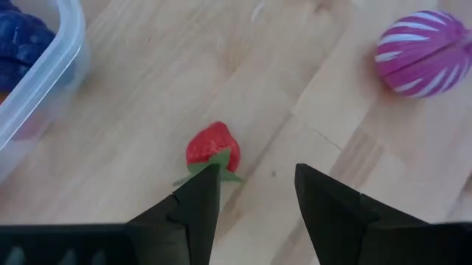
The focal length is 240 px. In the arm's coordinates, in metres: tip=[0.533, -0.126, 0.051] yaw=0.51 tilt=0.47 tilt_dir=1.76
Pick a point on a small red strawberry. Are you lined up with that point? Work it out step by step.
Small red strawberry: at (212, 148)
Going straight down, the gripper lands at: (241, 170)
Offset right in the image: about -0.021 m
Offset up in the image: about 0.014 m
Image right, in the arm's axes = (cos(yaw), sin(yaw)) = (cos(0.51), sin(0.51)) = (0.873, 0.488)
Image up, in the arm's axes = (-sin(yaw), cos(yaw)) = (-0.488, 0.873)
Move = offset right * image right + offset up * image up = -0.021 * (0.873, 0.488) + 0.014 * (-0.488, 0.873) = (-0.025, 0.002) m
New position = tip + move = (0.533, -0.126) + (-0.025, 0.002) = (0.508, -0.124) m
Length of the move = sqrt((-0.025)^2 + 0.002^2) = 0.025 m
Lined up (within 0.02 m)? 0.025 >= 0.02, so no
